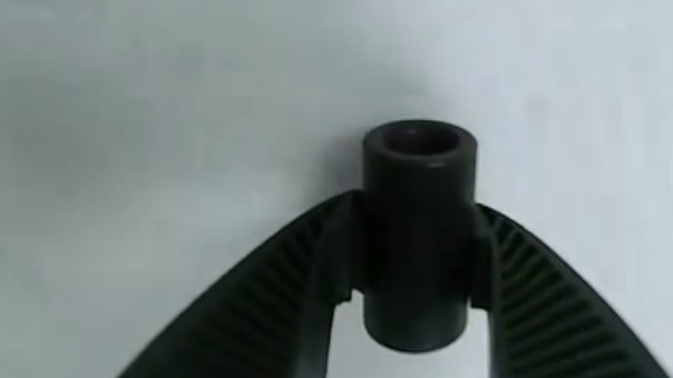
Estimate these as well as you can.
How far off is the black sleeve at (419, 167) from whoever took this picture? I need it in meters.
Roughly 0.110 meters
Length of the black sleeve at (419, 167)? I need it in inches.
Roughly 1.6 inches
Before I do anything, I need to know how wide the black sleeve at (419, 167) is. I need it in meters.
Roughly 0.020 meters
